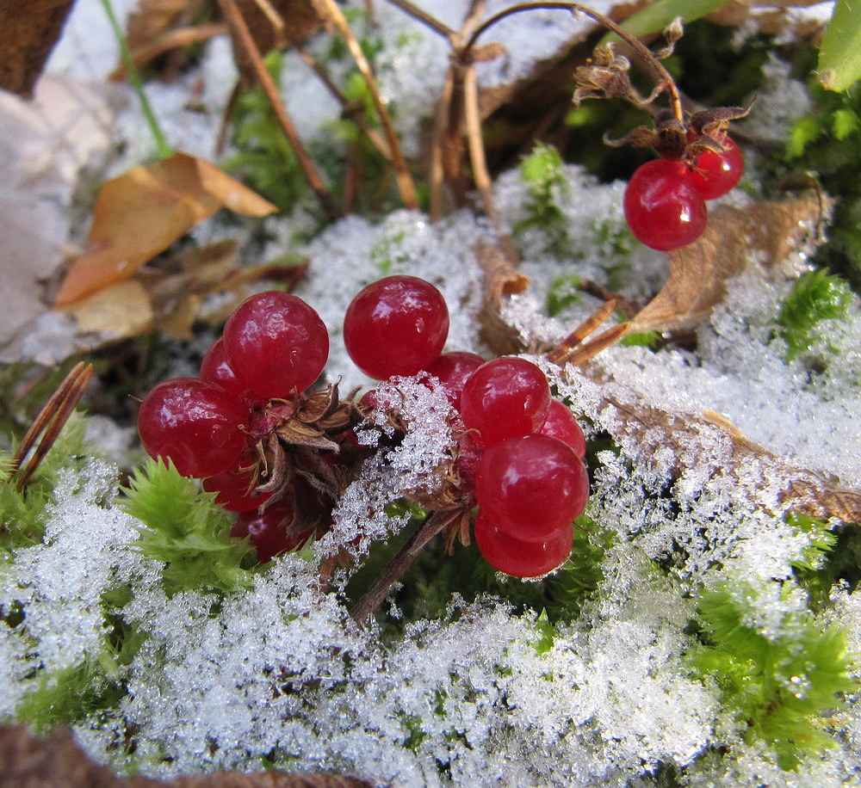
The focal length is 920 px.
Q1. distance camera the berry stem seen at (x=399, y=566)
A1. 7.4 cm.

Q2. Depth check: is the green moss seen at (x=187, y=532) in front of the frozen leaf seen at (x=151, y=218) from the camera's point of view? Answer yes or no.
A2. Yes.

Q3. Along the viewing direction, how far away is the berry cluster seen at (x=493, y=418)?
A3. 7.0 cm.

Q4. In this picture, how far from the camera is pixel (x=765, y=665)?
A4. 7.1 cm.

Q5. The small twig branch seen at (x=49, y=423) — depth?
A5. 8.5 cm.

Q6. If I'm looking through this camera, how far away is pixel (x=672, y=397)?
A6. 8.5 cm.

Q7. Which is nearest the camera out of pixel (x=359, y=501) and pixel (x=19, y=221)?
A7. Pixel (x=359, y=501).

Q8. The berry cluster seen at (x=493, y=418) and the small twig branch seen at (x=49, y=423): distance?
A8. 4.3 cm.

